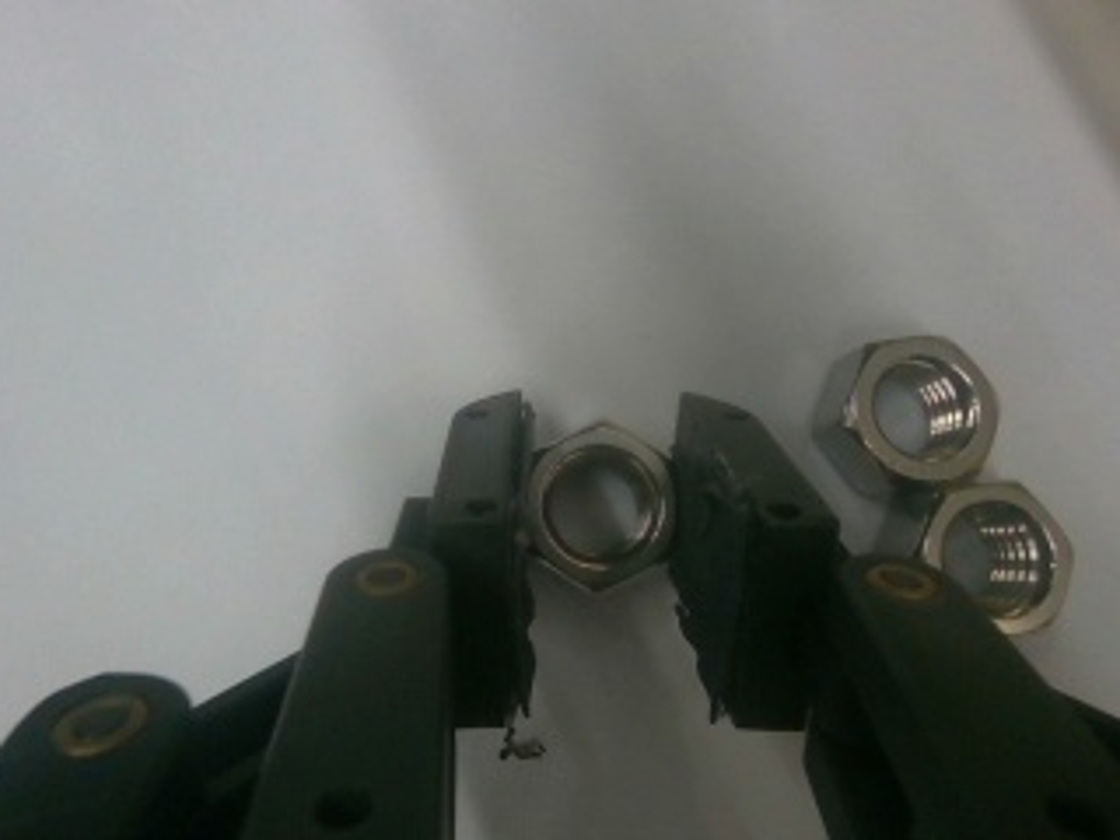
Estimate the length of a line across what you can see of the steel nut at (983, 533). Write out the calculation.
Actual size: about 2.1 cm
Edges: (939, 495), (1063, 603)
Size in pixels = sqrt((1063 - 939)^2 + (603 - 495)^2) = 164 px
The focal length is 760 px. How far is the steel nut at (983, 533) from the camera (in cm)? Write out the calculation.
Depth = focal length * actual size / size in pixels = 760 * 2.1 / 164 = 9.7 cm
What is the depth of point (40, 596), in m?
0.11
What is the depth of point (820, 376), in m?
0.12
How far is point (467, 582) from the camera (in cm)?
7.3
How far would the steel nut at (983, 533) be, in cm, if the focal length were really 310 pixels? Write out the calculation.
Depth = focal length * actual size / size in pixels = 310 * 2.1 / 164 = 4.0 cm
